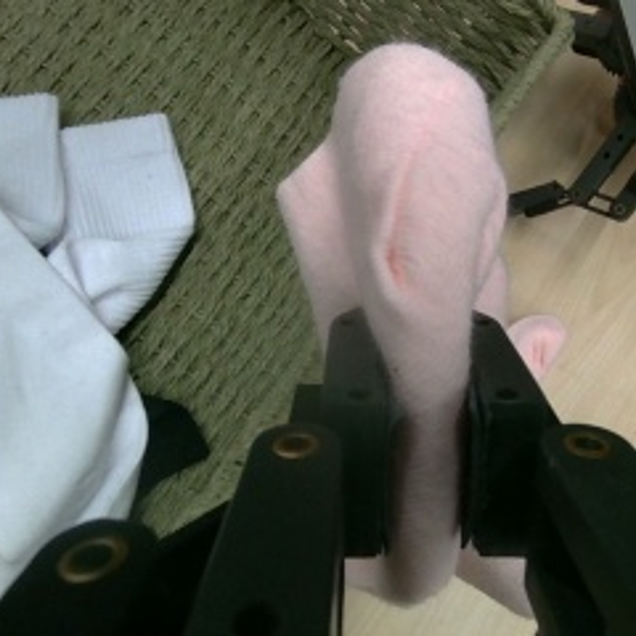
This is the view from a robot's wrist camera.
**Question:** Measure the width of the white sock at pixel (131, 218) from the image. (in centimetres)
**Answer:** Around 6 centimetres, I'd say.

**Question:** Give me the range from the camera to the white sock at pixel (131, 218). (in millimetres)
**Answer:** Somewhere near 268 millimetres.

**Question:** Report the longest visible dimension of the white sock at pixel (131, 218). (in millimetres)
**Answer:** 100 millimetres, roughly.

